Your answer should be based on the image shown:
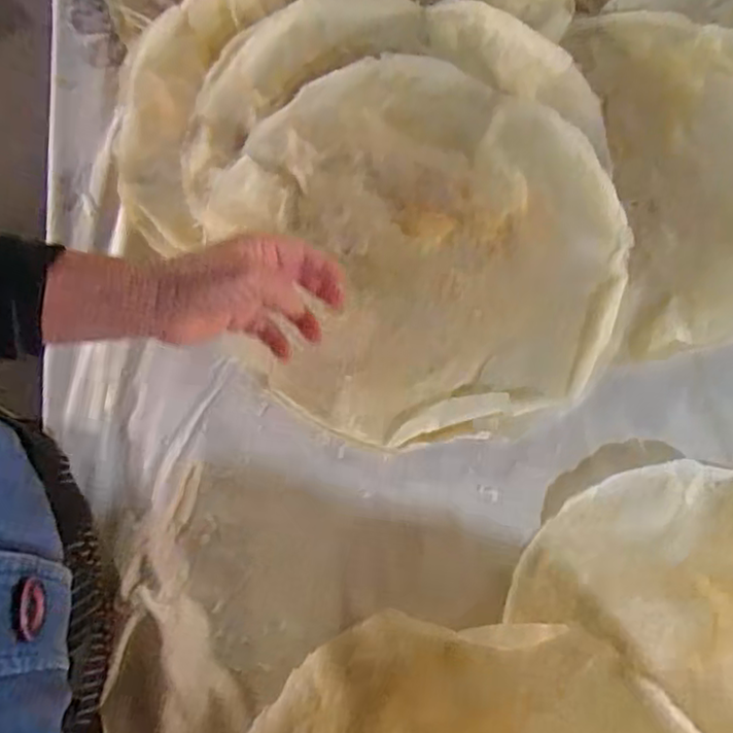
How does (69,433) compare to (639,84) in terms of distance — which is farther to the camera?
(639,84)

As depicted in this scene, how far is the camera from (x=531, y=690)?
476 mm

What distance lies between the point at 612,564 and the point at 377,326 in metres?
0.26

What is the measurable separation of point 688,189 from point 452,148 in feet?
0.74

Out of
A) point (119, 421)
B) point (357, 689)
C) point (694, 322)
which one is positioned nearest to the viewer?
point (357, 689)

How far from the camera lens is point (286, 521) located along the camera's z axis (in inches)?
20.70

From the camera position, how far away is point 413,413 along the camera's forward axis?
0.55 metres

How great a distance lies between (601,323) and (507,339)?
0.09 meters

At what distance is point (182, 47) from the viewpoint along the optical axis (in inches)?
25.24

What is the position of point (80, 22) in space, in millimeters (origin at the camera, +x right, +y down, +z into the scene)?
(-283, -341, 687)

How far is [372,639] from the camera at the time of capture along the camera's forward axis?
493 millimetres

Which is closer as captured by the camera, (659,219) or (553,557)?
(553,557)

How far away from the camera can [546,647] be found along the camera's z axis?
0.49 meters

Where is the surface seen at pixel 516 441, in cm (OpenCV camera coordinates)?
(11.9, 5.9, 55.1)

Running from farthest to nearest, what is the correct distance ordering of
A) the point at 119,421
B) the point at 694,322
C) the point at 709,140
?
1. the point at 709,140
2. the point at 694,322
3. the point at 119,421

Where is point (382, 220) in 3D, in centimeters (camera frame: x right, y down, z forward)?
(1.4, -12.9, 61.6)

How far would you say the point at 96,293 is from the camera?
1.425ft

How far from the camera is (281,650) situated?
489 millimetres

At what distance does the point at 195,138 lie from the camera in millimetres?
633

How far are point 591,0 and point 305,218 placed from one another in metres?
0.41

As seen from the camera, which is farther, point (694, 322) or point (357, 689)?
point (694, 322)

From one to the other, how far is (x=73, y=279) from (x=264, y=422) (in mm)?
186

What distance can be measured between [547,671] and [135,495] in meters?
0.32
